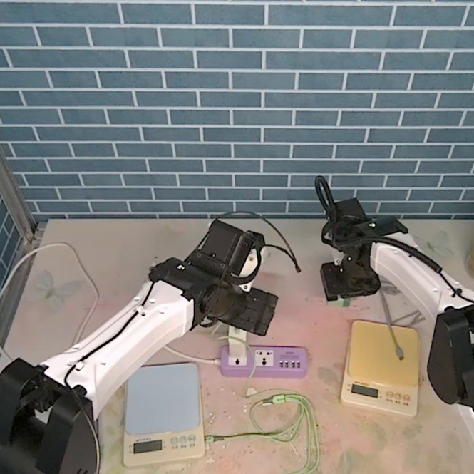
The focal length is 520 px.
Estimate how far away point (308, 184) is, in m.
1.184
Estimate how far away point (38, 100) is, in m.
1.015
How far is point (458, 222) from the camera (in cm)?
127.3
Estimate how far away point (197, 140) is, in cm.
109.2
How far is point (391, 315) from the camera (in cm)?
107.1
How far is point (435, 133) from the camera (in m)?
1.083
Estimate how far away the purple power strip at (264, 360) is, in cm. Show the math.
Edge pixels: (219, 360), (308, 360)
Actual size: about 16.5 cm
Size in the image = 308 - 219 = 89 px
Depth = focal length * actual size / size in the image = 520 * 16.5 / 89 = 96.4 cm
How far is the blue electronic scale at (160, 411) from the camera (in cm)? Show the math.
Edge pixels: (123, 411), (198, 411)
Actual size: about 13.0 cm
Size in the image = 198 - 123 = 75 px
Depth = focal length * actual size / size in the image = 520 * 13.0 / 75 = 90.1 cm
